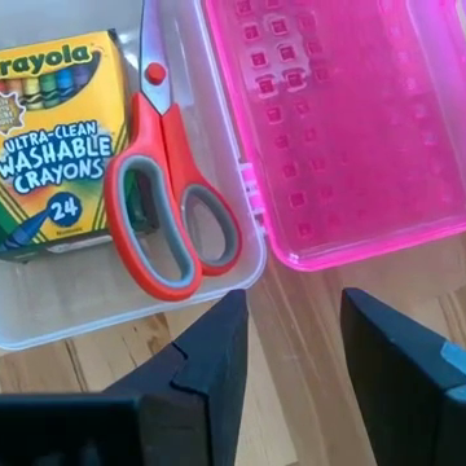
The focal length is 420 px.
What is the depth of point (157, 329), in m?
0.224
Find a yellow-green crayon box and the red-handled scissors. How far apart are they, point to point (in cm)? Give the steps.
Yellow-green crayon box: pixel (43, 88), depth ≈ 19.9 cm
Red-handled scissors: pixel (155, 155), depth ≈ 19.7 cm
Offset in the image plane ≈ 6.4 cm
Depth offset = 19.9 − 19.7 = 0.2 cm
Straight-line distance = √(offset in the image plane² + depth offset²) = √(6.4² + 0.2²) = 6.4 cm
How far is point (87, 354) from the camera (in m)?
0.218
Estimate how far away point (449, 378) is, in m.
0.062
